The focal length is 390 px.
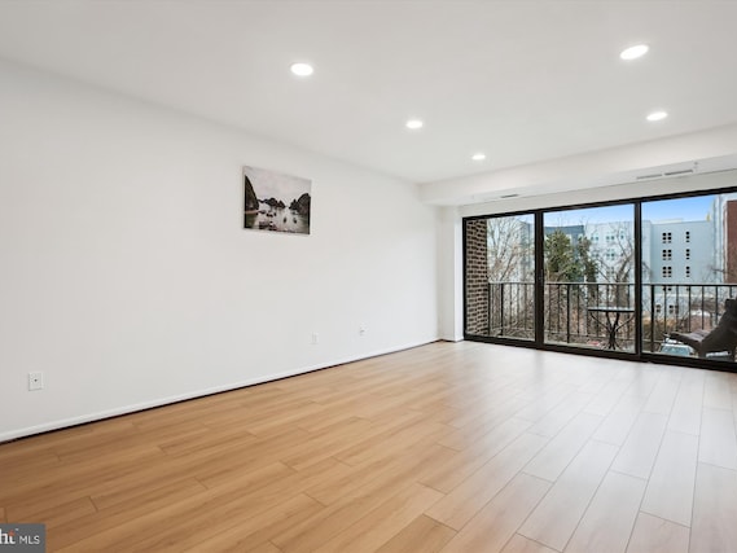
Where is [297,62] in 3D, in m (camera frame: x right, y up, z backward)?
(-0.47, 1.41, -2.57)

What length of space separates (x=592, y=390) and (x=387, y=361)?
7.39 feet

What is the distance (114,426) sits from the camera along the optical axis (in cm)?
280

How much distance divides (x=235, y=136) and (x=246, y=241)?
1001 millimetres

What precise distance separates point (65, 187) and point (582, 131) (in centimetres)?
437

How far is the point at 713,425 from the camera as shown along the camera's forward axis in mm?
2765

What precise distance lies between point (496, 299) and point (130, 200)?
17.5ft

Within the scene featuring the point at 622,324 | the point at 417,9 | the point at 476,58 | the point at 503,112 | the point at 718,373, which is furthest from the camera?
the point at 622,324

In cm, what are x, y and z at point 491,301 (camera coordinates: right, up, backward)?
(206, -41, -650)

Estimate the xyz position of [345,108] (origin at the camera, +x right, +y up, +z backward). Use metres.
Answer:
(-0.20, 1.41, -3.27)

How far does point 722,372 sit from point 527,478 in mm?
3750

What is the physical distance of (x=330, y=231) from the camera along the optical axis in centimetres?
462

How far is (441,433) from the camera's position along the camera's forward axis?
105 inches

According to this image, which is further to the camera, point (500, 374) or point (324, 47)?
point (500, 374)

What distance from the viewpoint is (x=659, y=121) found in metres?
3.48

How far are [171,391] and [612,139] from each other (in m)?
4.81

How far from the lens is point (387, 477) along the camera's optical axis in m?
2.08

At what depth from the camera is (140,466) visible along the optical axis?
221 cm

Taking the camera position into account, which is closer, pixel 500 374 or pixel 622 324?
pixel 500 374

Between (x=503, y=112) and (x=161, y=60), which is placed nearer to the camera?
(x=161, y=60)

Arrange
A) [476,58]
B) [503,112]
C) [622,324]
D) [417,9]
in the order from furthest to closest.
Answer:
[622,324]
[503,112]
[476,58]
[417,9]

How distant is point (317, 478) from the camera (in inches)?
81.6

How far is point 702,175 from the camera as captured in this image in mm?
4360
